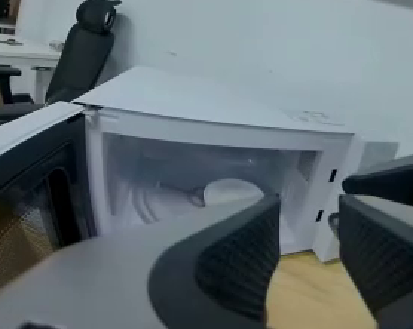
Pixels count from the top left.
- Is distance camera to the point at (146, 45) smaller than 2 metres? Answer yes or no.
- Yes
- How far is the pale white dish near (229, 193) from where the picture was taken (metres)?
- Looking through the camera, the pale white dish near (229, 193) is about 0.409 metres away.
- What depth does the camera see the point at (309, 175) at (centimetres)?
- The estimated depth of the point at (309, 175) from the camera is 34.2 centimetres.
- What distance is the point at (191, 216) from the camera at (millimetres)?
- Along the camera's viewing axis, the point at (191, 216) is 104 millimetres out.
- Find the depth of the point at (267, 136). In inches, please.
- Measured from the camera, the point at (267, 136) is 10.9 inches away.
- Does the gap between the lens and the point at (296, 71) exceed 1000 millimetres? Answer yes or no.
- No
